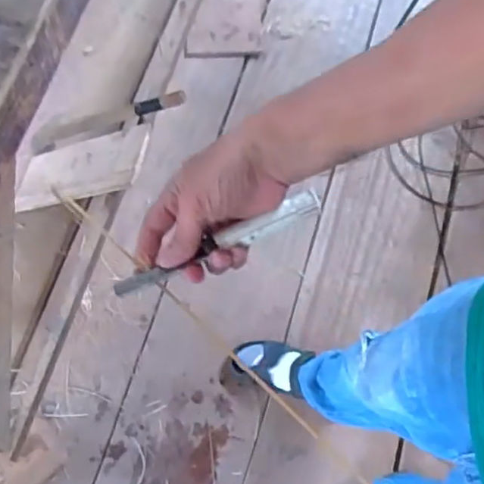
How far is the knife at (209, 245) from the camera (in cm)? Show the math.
Edge pixels: (114, 294), (318, 197)
Actual span across the line of sight ≈ 18.9 cm
Span in the image = √((318 - 114)² + (294 - 197)²) = 226 px
Focal length ≈ 580 px
Distance from the camera = focal length × actual span / span in the image = 580 × 18.9 / 226 = 48.5 cm
